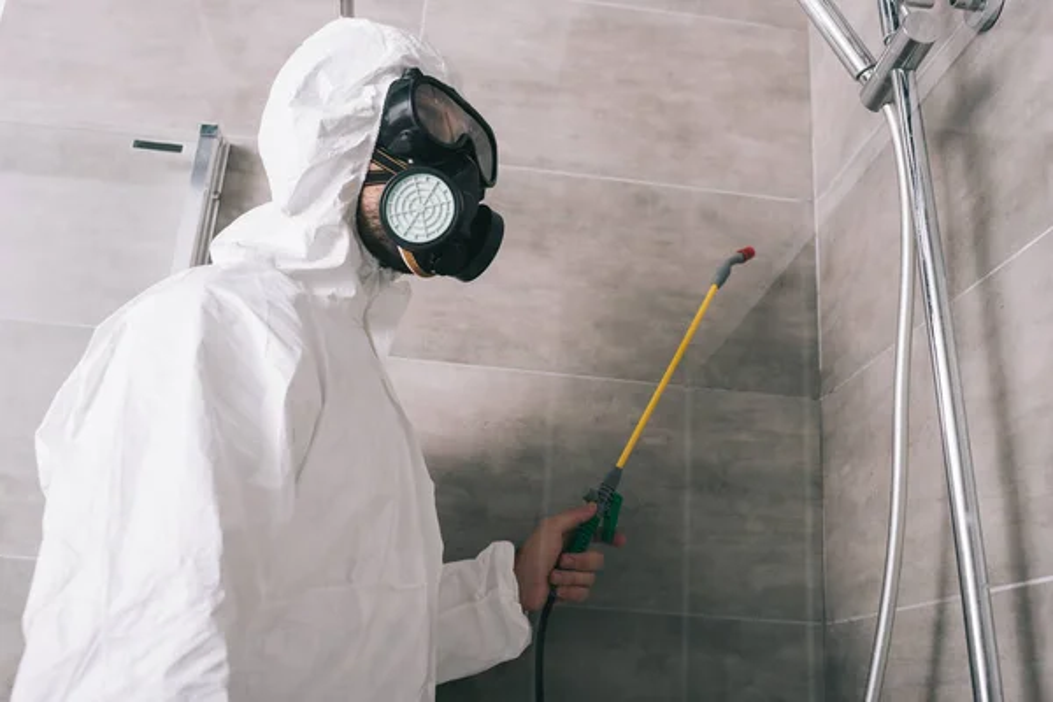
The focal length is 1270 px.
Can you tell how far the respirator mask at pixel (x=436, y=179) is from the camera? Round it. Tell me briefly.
Maybe 1.4 m.

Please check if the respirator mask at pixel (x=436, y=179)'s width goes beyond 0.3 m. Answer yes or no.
No

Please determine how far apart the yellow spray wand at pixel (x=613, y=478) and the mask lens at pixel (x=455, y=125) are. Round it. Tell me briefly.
Close to 0.5 m.

